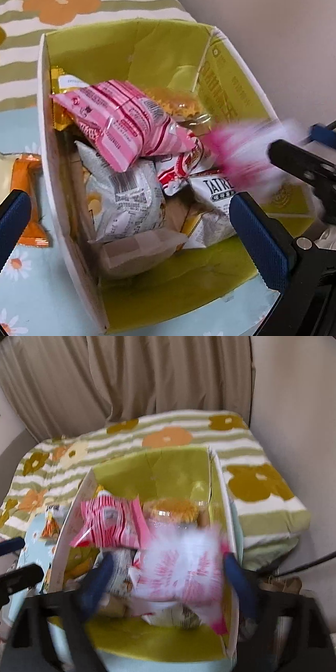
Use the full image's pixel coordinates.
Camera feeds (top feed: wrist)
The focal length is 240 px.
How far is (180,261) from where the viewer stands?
0.269 meters

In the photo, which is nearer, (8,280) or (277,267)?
(277,267)

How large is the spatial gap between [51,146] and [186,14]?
0.848m

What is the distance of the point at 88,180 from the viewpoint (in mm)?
241

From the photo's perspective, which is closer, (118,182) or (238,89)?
(118,182)

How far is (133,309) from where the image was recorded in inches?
6.99

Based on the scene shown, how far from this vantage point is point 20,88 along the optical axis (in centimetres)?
46.6

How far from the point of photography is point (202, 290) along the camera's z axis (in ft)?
0.635

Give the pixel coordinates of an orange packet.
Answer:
(34, 216)

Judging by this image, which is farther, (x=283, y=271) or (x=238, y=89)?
(x=238, y=89)

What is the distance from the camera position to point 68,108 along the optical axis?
0.655 feet

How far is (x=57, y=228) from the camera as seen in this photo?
0.506 ft

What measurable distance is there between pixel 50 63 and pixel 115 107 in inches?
4.58

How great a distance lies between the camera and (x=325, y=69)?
574 millimetres

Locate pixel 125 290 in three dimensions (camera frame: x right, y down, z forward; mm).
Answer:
(-40, 137, 232)

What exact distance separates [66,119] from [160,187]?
0.123m

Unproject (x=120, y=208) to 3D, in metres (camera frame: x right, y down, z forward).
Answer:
(-0.043, 0.038, 0.212)

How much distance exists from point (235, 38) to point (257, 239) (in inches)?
38.30

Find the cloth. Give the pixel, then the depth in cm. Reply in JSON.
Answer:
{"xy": [40, 297], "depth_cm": 22.3}
